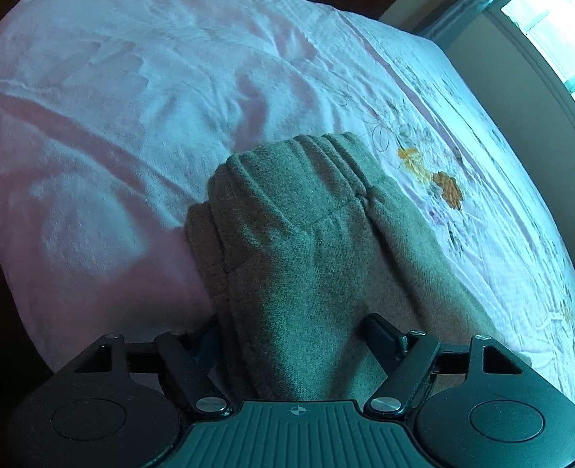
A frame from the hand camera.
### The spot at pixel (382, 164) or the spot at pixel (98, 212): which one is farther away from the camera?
spot at pixel (382, 164)

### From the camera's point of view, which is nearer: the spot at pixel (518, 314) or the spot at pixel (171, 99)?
spot at pixel (171, 99)

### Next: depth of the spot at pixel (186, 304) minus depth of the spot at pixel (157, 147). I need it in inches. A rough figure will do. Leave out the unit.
-1

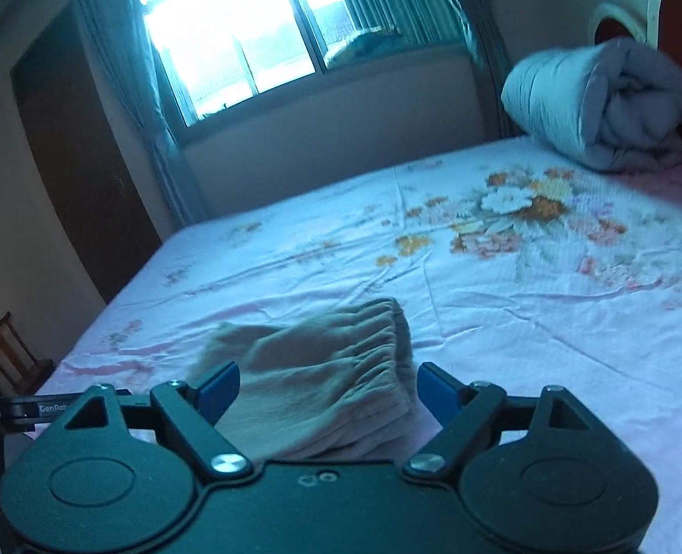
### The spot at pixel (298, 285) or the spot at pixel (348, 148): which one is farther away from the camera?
spot at pixel (348, 148)

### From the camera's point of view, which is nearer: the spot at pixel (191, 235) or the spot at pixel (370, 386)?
spot at pixel (370, 386)

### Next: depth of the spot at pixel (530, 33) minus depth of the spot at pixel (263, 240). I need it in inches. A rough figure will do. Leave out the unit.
8

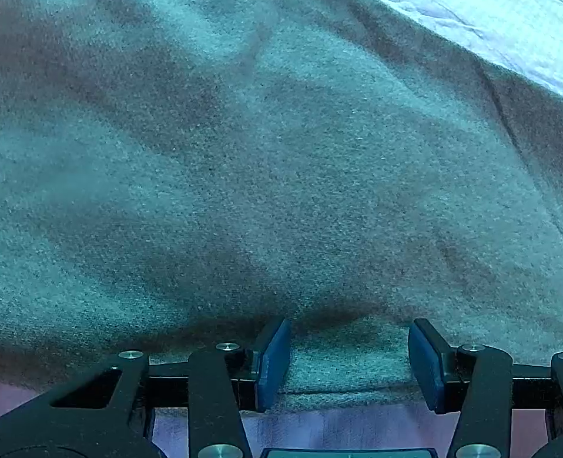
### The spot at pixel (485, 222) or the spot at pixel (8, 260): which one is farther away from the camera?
spot at pixel (485, 222)

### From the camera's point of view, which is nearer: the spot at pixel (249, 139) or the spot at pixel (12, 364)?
spot at pixel (12, 364)

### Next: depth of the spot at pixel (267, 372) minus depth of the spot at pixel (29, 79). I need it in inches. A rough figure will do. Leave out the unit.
-2

